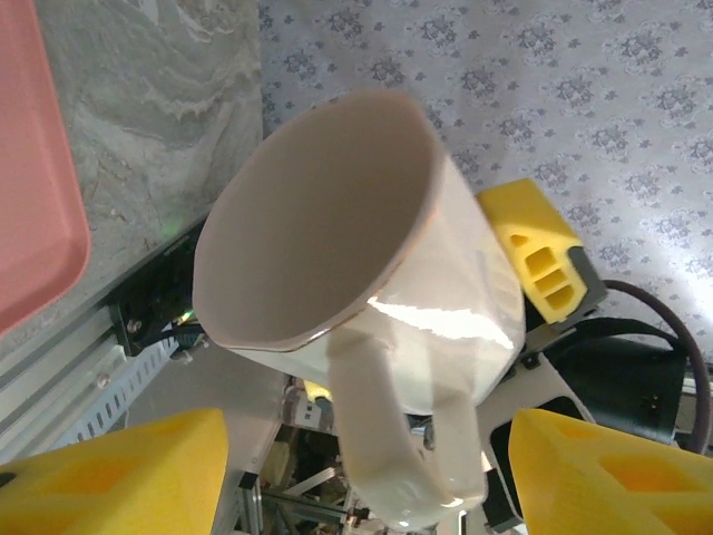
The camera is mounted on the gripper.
To crop the cream mug at (x=387, y=281) out of the photo while keeping the handle at (x=407, y=493), which edge should you trim from: top or bottom? top
Using screen coordinates where y increases downward, is the dy needed to move a cursor from the cream mug at (x=387, y=281) to the handle at (x=407, y=493) positive or negative? positive
